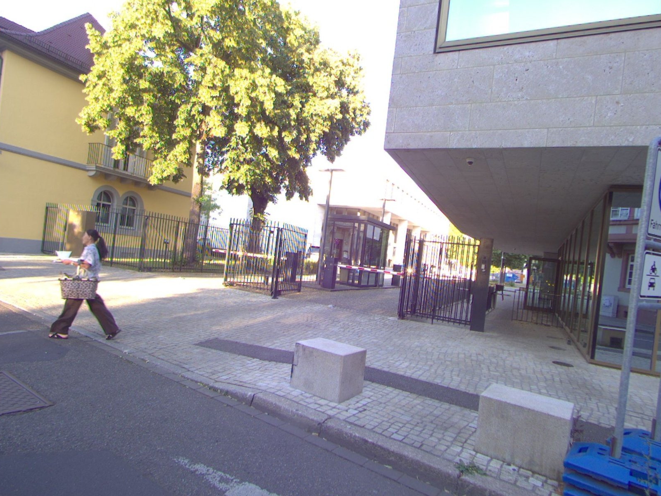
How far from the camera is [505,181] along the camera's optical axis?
745 cm

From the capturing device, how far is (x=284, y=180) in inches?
1039

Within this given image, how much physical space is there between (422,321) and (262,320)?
14.2 feet

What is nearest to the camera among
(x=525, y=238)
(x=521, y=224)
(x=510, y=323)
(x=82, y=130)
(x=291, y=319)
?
(x=291, y=319)

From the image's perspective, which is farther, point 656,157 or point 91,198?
point 91,198

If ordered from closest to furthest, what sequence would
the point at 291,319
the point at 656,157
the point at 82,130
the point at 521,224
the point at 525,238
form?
the point at 656,157 → the point at 291,319 → the point at 521,224 → the point at 525,238 → the point at 82,130

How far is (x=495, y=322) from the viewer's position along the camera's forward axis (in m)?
11.8

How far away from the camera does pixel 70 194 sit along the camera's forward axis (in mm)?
18527

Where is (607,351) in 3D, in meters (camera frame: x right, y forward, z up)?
(6.37, 9.31, -2.30)

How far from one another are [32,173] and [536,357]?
19.4m

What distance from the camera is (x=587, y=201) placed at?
8418 mm

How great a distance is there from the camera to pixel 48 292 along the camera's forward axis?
363 inches

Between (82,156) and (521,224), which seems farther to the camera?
(82,156)

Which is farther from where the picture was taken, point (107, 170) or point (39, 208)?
point (107, 170)

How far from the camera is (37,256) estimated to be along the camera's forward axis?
55.5 feet

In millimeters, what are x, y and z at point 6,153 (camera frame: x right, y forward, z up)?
(-12730, 16089, 3560)

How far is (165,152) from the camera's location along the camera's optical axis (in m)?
17.5

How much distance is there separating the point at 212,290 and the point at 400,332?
6391mm

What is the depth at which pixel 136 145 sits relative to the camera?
57.3 feet

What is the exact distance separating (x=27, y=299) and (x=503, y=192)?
996 cm

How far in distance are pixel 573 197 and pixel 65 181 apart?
19.6 m

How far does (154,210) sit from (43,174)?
19.7ft

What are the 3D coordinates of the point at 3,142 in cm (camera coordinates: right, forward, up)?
(-1277, 1599, 394)
